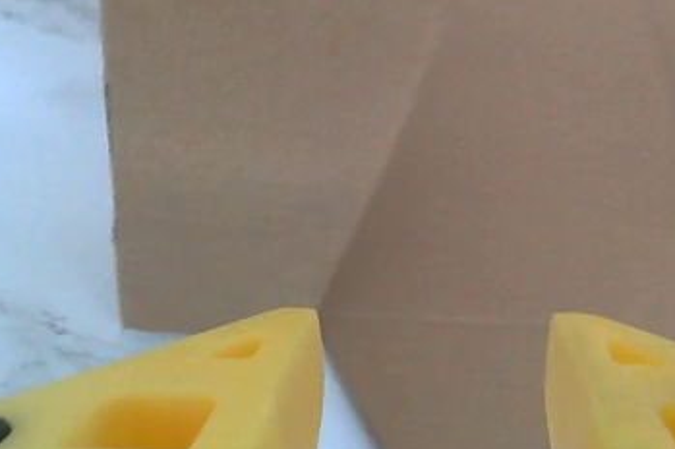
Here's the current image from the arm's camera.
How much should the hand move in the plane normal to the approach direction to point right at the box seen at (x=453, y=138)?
0.4 cm to the right; 7.6 cm down
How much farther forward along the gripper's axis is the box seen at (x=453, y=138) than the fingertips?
17.6 cm
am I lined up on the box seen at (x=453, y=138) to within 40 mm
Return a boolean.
false
